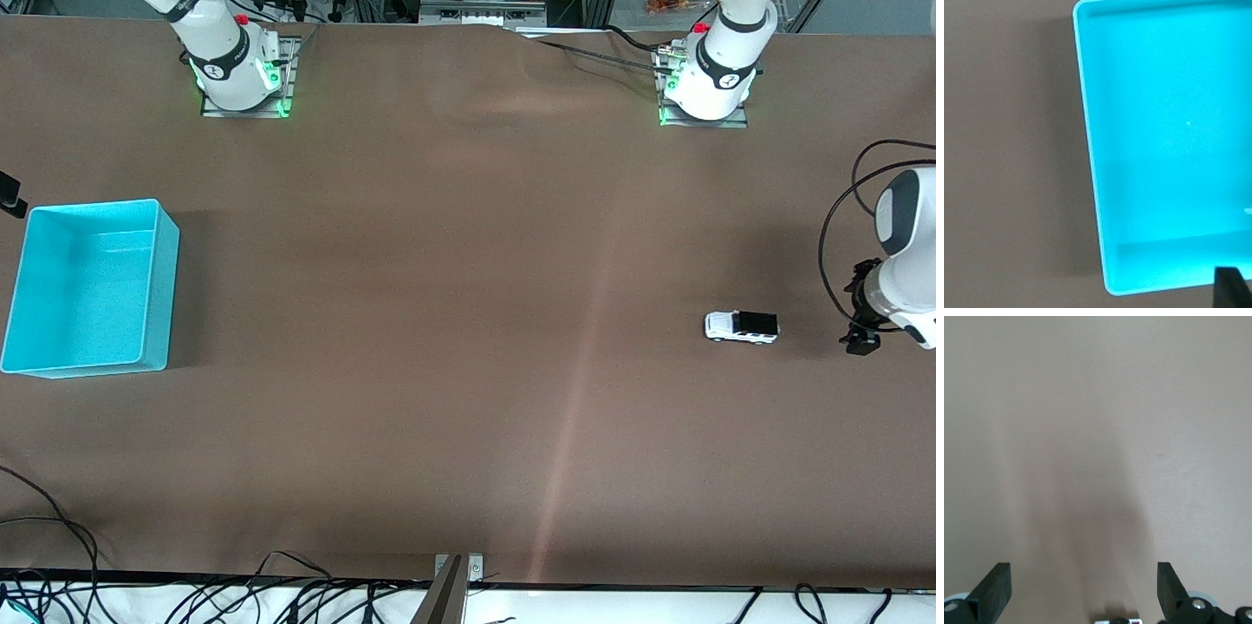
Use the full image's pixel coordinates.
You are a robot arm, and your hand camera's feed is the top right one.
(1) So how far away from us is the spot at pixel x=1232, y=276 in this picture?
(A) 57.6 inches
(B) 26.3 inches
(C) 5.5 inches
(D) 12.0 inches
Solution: C
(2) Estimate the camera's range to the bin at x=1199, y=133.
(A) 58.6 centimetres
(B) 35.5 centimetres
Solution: A
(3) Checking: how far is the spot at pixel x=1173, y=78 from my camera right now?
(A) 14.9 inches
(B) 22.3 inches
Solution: B
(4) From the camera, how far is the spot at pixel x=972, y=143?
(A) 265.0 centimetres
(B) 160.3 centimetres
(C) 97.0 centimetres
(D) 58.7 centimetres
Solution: D
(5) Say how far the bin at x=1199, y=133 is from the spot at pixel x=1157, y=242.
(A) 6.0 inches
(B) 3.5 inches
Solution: A
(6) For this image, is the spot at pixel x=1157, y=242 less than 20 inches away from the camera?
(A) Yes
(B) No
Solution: B
